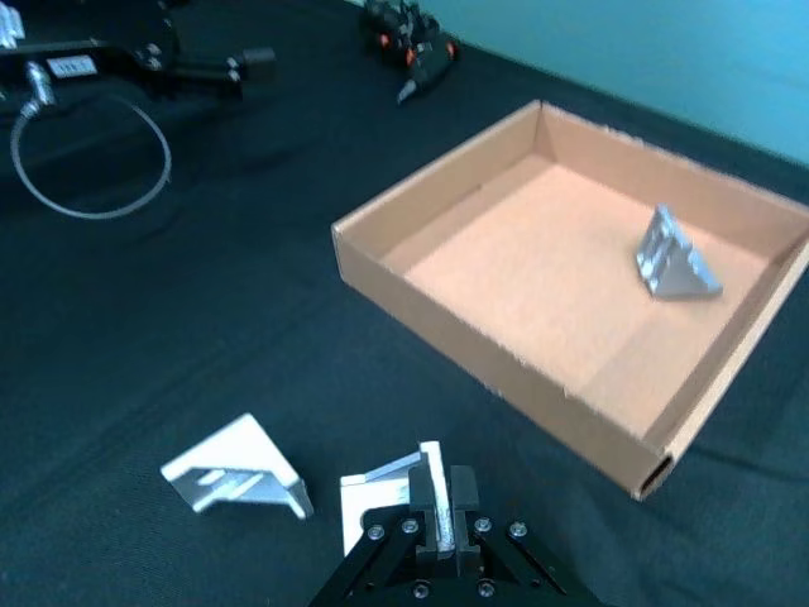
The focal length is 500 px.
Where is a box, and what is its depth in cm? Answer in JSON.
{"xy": [498, 252], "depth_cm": 32.0}
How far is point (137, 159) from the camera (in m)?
0.399
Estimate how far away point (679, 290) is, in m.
0.285
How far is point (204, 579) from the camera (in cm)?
19.9
